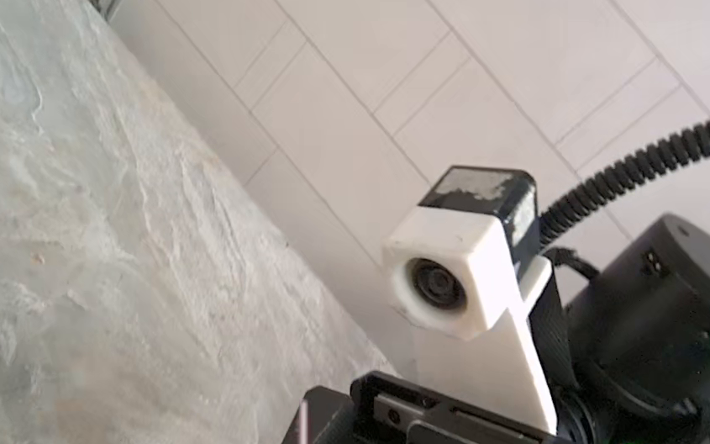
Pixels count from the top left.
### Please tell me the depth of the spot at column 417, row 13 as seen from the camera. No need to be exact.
Looks like 71 cm.

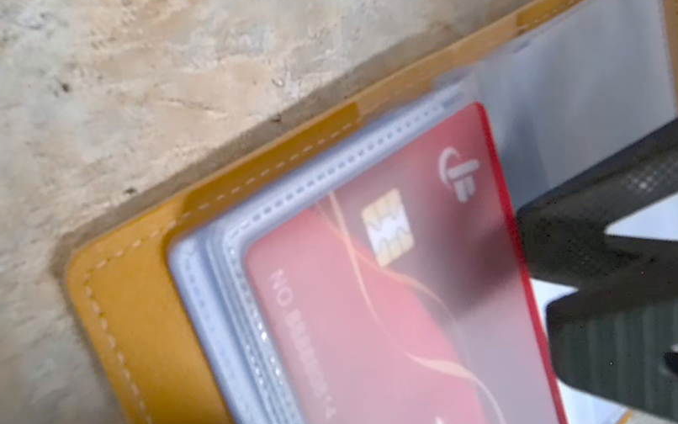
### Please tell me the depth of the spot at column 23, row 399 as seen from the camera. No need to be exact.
Looks like 8 cm.

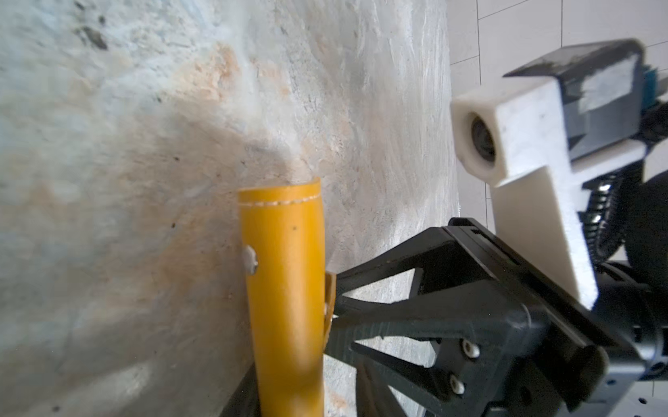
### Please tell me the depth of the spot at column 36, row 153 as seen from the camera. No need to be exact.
Looks like 6 cm.

